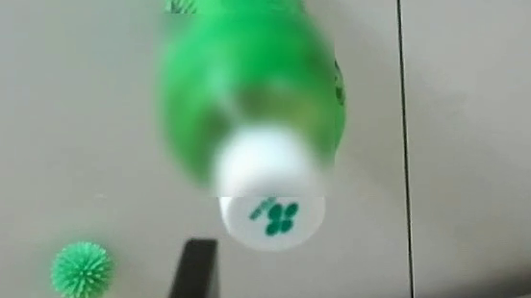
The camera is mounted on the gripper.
**Question:** width check, the cap located at (265, 168) vs 7cm: is it wider
**Answer:** no

**Question:** Could you tell me how far apart the cap located at (265, 168) and the bottle located at (252, 86) really are? Give it in centimeters.
**Answer:** The distance is about 3.4cm.

**Question:** depth from camera for the bottle located at (252, 86)
Give it in centimeters.
**Answer:** Depth: 21.4cm.

